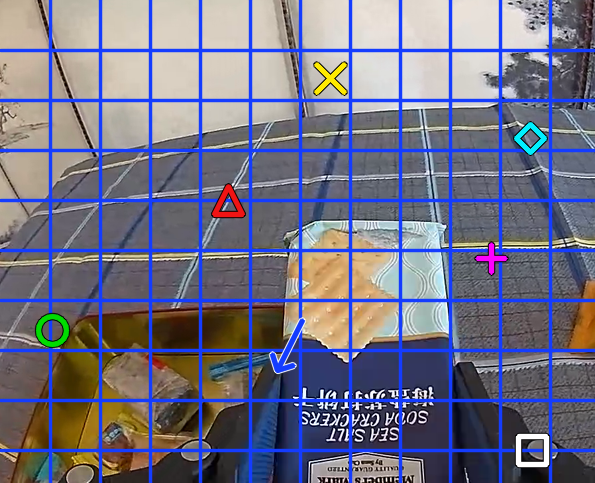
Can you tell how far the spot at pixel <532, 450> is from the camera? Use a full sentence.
From where the picture was taken, the spot at pixel <532, 450> is about 6.3 centimetres away.
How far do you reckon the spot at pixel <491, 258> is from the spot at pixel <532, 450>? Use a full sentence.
Going straight from the spot at pixel <491, 258> to the spot at pixel <532, 450> covers 24.6 centimetres.
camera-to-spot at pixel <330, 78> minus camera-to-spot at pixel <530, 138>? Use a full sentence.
The spot at pixel <330, 78> sits deeper in the scene than the spot at pixel <530, 138>, by 25.3 centimetres.
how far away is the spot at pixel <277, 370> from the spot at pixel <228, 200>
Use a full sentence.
From the spot at pixel <228, 200> to the spot at pixel <277, 370> it is 33.4 centimetres.
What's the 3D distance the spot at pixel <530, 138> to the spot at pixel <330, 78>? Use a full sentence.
In the real scene, the spot at pixel <530, 138> and the spot at pixel <330, 78> are separated by 36.7 centimetres, point to point.
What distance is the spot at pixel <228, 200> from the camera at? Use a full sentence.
The camera sees the spot at pixel <228, 200> at a depth of 42.7 centimetres.
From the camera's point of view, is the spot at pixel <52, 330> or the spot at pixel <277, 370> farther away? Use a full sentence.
Of the spot at pixel <277, 370> and the spot at pixel <52, 330>, the camera is farther from the spot at pixel <52, 330>.
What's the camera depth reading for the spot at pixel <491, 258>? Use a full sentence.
The z-distance from the camera to the spot at pixel <491, 258> is 28.5 centimetres.
